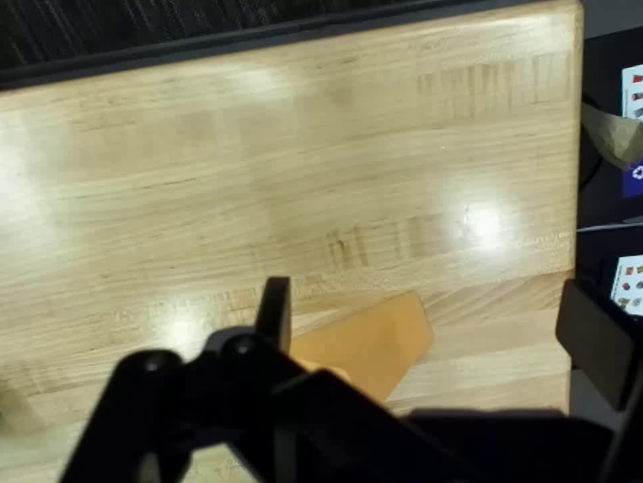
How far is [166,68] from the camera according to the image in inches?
10.27

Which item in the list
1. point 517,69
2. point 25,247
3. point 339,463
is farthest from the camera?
point 25,247

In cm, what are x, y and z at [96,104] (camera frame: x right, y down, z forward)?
(-11.9, -7.3, 26.4)

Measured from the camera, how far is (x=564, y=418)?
3.71 inches

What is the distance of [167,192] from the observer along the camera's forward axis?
282 mm

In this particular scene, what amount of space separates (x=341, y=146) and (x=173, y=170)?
95 mm

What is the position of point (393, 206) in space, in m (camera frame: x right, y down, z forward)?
(0.042, -0.021, 0.286)

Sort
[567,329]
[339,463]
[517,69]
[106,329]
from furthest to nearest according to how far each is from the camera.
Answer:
[106,329] → [517,69] → [567,329] → [339,463]

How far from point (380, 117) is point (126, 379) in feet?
0.675

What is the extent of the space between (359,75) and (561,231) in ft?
0.501

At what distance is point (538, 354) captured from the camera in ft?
1.083

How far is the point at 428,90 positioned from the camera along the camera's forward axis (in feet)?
0.862

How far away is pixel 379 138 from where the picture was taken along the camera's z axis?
0.272 meters

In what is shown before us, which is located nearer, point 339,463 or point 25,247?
point 339,463

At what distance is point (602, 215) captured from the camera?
79.4 cm

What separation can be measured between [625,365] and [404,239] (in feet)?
0.576

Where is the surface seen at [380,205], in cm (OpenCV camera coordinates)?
(3.5, -2.1, 28.6)

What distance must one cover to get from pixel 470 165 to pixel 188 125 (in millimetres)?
159

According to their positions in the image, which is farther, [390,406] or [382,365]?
[390,406]

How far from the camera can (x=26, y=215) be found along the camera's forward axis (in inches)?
11.12

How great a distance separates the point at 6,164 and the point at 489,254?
11.00 inches

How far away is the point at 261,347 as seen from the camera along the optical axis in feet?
0.372
